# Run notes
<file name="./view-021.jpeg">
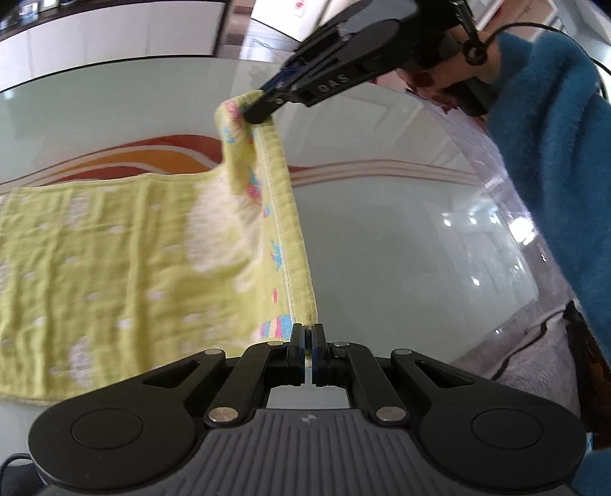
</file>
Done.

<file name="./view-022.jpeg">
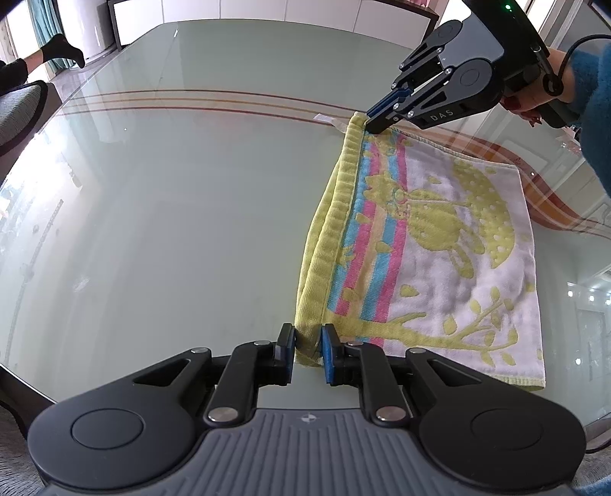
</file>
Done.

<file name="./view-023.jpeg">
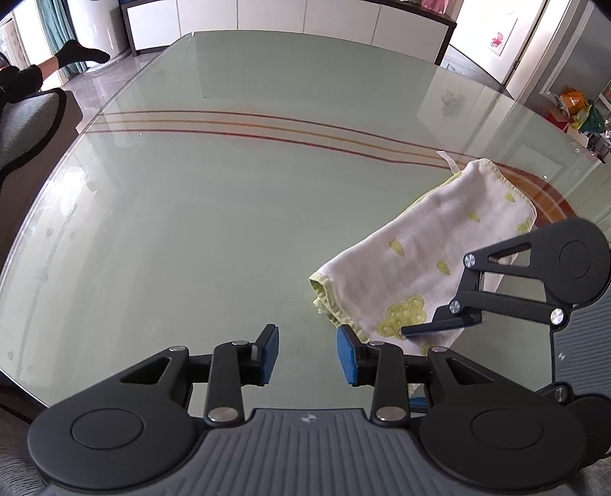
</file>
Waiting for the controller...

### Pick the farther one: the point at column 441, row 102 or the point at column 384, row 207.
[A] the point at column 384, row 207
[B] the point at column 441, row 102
B

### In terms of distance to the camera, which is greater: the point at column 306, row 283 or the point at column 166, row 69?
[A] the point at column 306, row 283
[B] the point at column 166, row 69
B

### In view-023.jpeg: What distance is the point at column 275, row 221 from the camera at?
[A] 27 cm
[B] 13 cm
A

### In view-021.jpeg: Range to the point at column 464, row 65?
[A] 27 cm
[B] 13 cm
B

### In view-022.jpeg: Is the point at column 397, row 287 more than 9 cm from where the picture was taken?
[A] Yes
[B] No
A

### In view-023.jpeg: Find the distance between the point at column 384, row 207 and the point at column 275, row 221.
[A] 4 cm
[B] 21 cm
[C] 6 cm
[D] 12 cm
D

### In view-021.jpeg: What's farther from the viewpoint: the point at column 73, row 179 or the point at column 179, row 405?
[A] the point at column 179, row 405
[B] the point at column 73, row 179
B

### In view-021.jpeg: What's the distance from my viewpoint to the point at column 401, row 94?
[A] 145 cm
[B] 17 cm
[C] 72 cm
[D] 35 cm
C

